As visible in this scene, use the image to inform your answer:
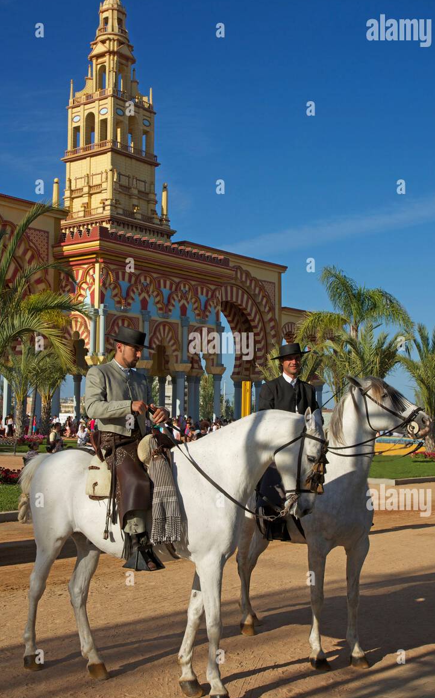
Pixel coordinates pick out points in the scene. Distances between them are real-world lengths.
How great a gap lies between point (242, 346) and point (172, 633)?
126 ft

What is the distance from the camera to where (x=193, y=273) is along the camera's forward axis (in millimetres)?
38063

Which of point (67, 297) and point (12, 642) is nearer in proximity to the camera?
point (12, 642)

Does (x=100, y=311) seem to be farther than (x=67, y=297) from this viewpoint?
Yes

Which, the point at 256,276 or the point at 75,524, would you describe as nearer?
the point at 75,524

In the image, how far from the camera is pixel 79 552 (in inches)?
230

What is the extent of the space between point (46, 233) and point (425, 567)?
28486 mm

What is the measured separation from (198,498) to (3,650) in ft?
7.60

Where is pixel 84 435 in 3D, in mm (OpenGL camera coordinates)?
(-5258, -3396, -28197)

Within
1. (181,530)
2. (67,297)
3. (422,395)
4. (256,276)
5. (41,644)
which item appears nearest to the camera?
(181,530)

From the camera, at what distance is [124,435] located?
538cm

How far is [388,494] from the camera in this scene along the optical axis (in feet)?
60.0

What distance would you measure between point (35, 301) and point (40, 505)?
1220cm

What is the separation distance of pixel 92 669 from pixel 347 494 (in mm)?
2390

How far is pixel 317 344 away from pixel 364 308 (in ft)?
8.25

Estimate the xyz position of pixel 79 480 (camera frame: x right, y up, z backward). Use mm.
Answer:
(-1085, -1035, -5604)

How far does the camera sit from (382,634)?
6462 mm

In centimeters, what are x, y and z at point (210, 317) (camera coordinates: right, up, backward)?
(-38, 170, -3917)

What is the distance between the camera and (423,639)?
6281 millimetres

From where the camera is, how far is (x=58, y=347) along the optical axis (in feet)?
53.1

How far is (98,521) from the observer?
17.5 ft

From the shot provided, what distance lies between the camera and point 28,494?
609 cm

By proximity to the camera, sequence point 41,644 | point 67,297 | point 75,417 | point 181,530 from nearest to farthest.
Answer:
point 181,530, point 41,644, point 67,297, point 75,417
